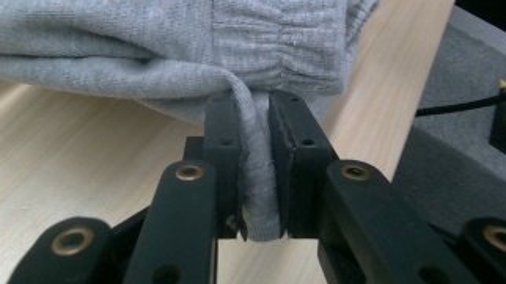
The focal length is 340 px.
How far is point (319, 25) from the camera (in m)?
0.12
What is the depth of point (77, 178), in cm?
19.9
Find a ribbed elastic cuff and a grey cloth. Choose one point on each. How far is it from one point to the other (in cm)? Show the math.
Ribbed elastic cuff: at (278, 14), depth ≈ 12.1 cm
Grey cloth: at (157, 7), depth ≈ 12.0 cm
Gap across the image ≈ 4.3 cm
Depth gap = 12.1 − 12.0 = 0.1 cm
Distance = √(gap across the image² + depth gap²) = √(4.3² + 0.1²) = 4.3 cm
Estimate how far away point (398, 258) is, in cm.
5.0
